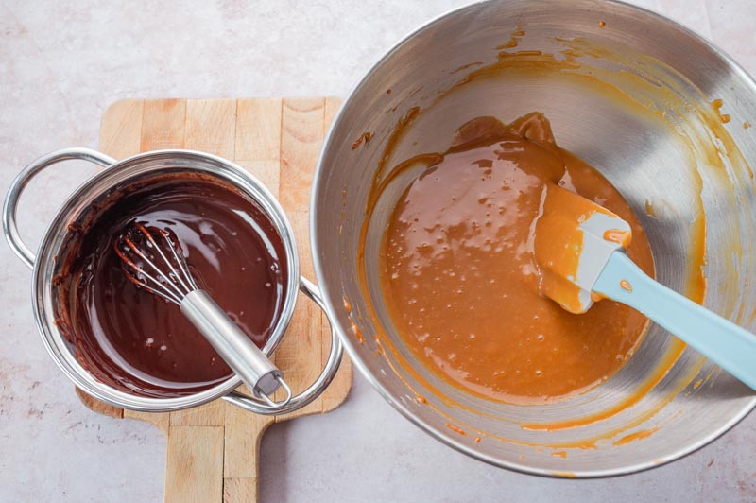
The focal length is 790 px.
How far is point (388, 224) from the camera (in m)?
0.530
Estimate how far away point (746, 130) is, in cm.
47.9
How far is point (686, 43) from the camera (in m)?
0.466
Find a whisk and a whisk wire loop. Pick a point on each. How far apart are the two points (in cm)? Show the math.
Whisk: pixel (195, 304), depth ≈ 47.8 cm
Whisk wire loop: pixel (156, 272), depth ≈ 52.3 cm
Difference across the image ≈ 4.1 cm
Depth difference = 52.3 - 47.8 = 4.5 cm
Straight-line distance = √(difference across the image² + depth difference²) = √(4.1² + 4.5²) = 6.1 cm
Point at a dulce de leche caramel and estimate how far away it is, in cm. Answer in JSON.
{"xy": [497, 269], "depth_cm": 51.3}
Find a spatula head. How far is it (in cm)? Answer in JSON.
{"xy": [575, 246], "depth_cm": 49.4}
